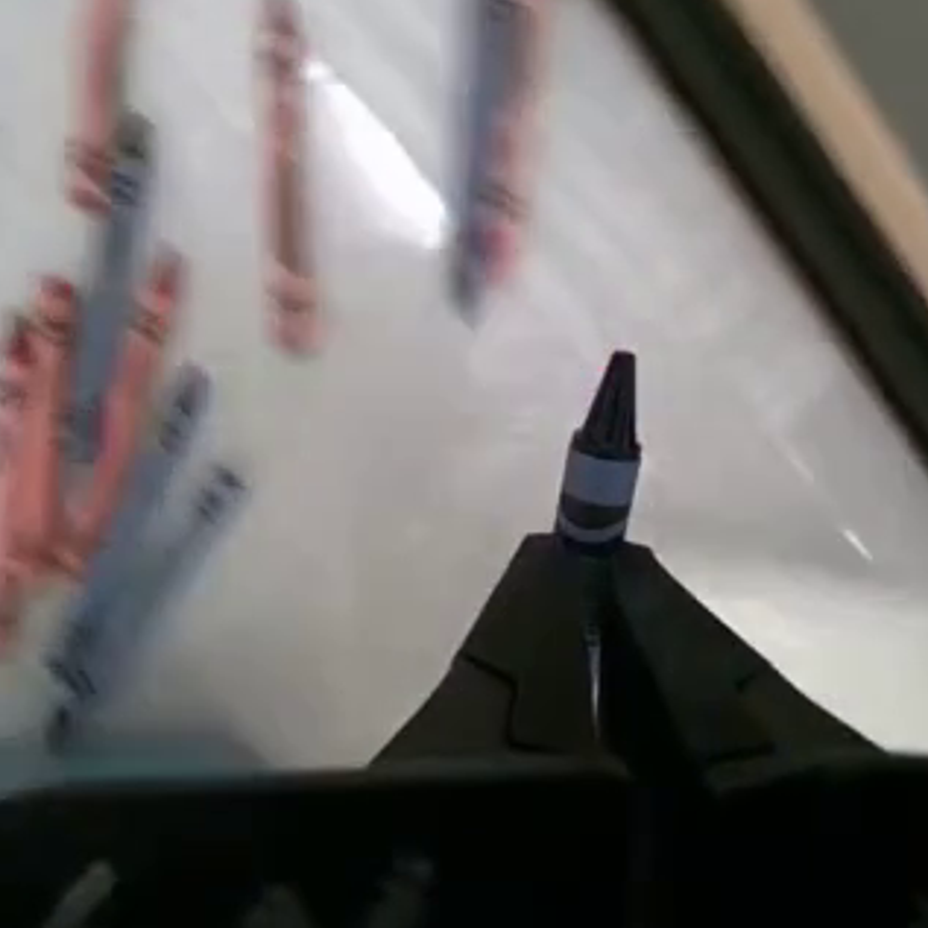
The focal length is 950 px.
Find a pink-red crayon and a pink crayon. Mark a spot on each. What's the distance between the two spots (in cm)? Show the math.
Pink-red crayon: at (124, 405), depth: about 24.6 cm
Pink crayon: at (1, 572), depth: about 24.7 cm
Offset in the image plane: about 5.5 cm
Depth offset = 24.7 - 24.6 = 0.1 cm
Total distance = sqrt(offset in the image plane^2 + depth offset^2) = sqrt(5.5^2 + 0.1^2) = 5.5 cm
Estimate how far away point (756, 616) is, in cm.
26.9
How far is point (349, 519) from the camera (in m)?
0.260
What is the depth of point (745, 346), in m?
0.262
